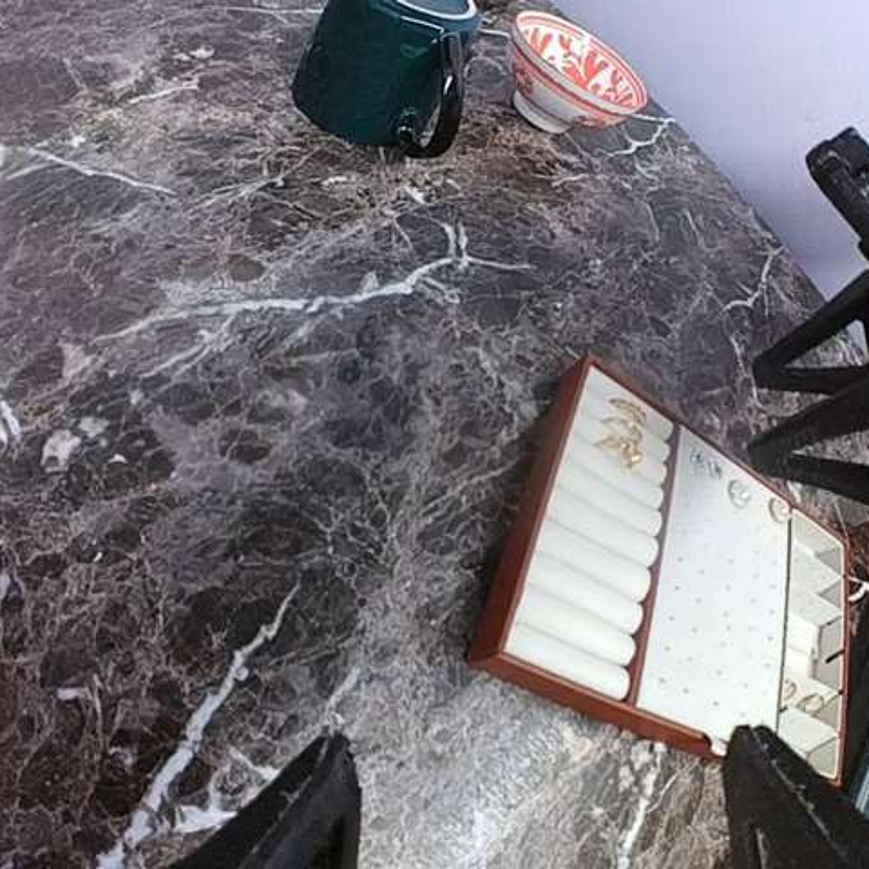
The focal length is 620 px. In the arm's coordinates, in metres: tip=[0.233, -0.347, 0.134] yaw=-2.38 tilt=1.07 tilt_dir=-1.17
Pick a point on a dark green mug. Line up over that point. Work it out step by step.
Dark green mug: at (382, 67)
Where the gripper would land: (345, 764)
Gap right in the picture ≈ -0.048 m, after correcting for the viewing angle (in raw pixels, the point is right of the landing spot)
Gap up in the picture ≈ 0.304 m
Picture right, in the arm's axes = (cos(yaw), sin(yaw)) = (cos(-2.38), sin(-2.38)) = (-0.724, -0.690)
Picture up, in the arm's axes = (-sin(yaw), cos(yaw)) = (0.690, -0.724)
Move = gap right * picture right + gap up * picture up = -0.048 * (-0.724, -0.690) + 0.304 * (0.690, -0.724) = (0.245, -0.187) m
Goal = tip + move = (0.233, -0.347) + (0.245, -0.187) = (0.478, -0.534) m
Distance to move = sqrt(0.245^2 + (-0.187)^2) = 0.308 m
Lined up before moving (within 0.02 m)? 0.308 >= 0.02, so no
